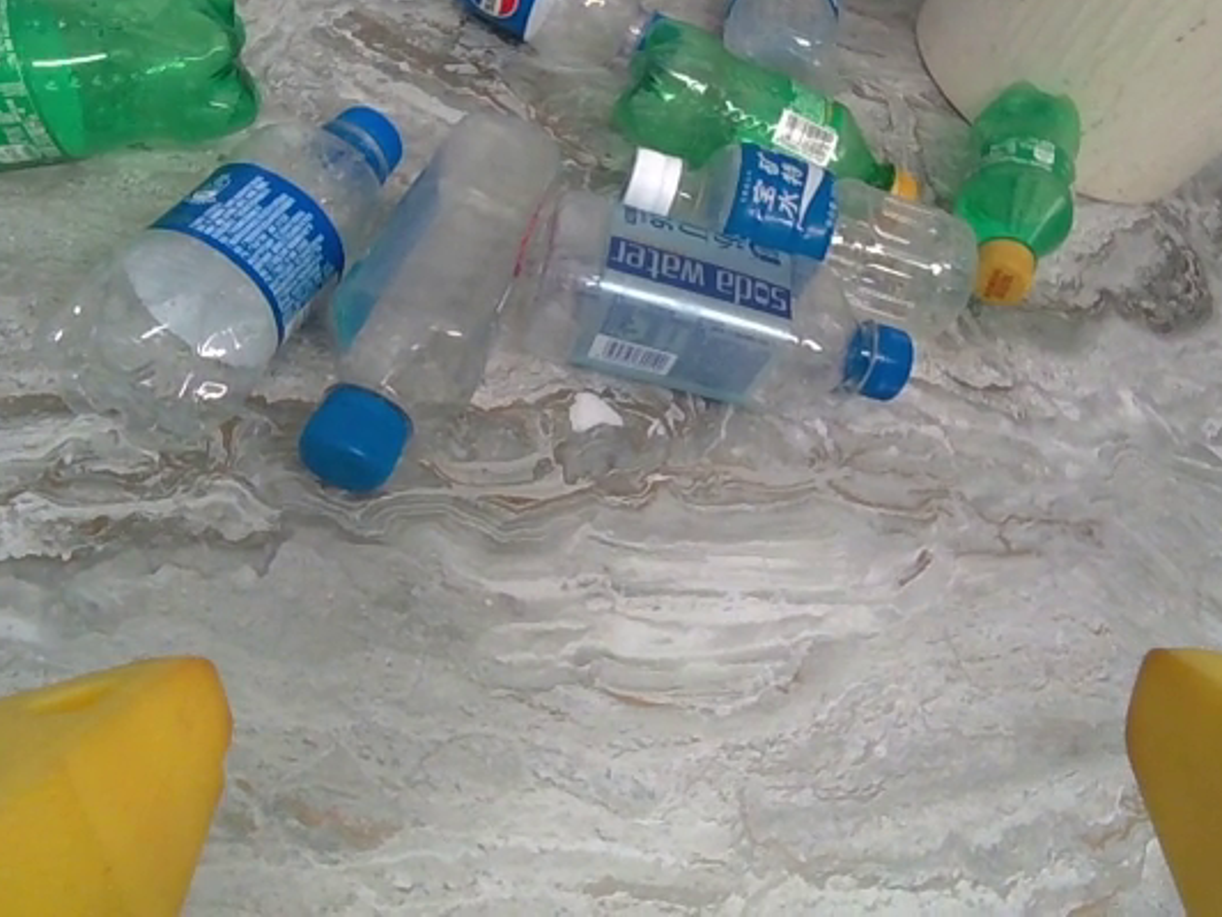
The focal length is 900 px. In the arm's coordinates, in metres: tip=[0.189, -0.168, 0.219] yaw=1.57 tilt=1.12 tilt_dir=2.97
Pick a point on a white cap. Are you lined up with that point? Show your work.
White cap: at (653, 187)
Going straight down, the gripper lands at: (419, 913)
Gap right in the image ≈ 0.049 m
Gap up in the image ≈ 0.267 m
Image right, in the arm's axes = (cos(yaw), sin(yaw)) = (cos(1.57), sin(1.57)) = (0.001, 1.000)
Image up, in the arm's axes = (-sin(yaw), cos(yaw)) = (-1.000, 0.001)
Move = gap right × image right + gap up × image up = 0.049 × (0.001, 1.000) + 0.267 × (-1.000, 0.001) = (-0.267, 0.049) m
New position = tip + move = (0.189, -0.168) + (-0.267, 0.049) = (-0.078, -0.119) m
Length of the move = √((-0.267)² + 0.049²) = 0.271 m
Lined up (within 0.02 m)? 0.271 ≥ 0.02, so no
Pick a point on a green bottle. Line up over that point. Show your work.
Green bottle: at (35, 72)
Going straight down, the gripper lands at: (419, 913)
Gap right in the image ≈ -0.174 m
Gap up in the image ≈ 0.230 m
Image right, in the arm's axes = (cos(yaw), sin(yaw)) = (cos(1.57), sin(1.57)) = (0.001, 1.000)
Image up, in the arm's axes = (-sin(yaw), cos(yaw)) = (-1.000, 0.001)
Move = gap right × image right + gap up × image up = -0.174 × (0.001, 1.000) + 0.230 × (-1.000, 0.001) = (-0.230, -0.174) m
New position = tip + move = (0.189, -0.168) + (-0.230, -0.174) = (-0.041, -0.342) m
Length of the move = √((-0.230)² + (-0.174)²) = 0.288 m
Lined up to begin with (within 0.02 m)? 0.288 ≥ 0.02, so no
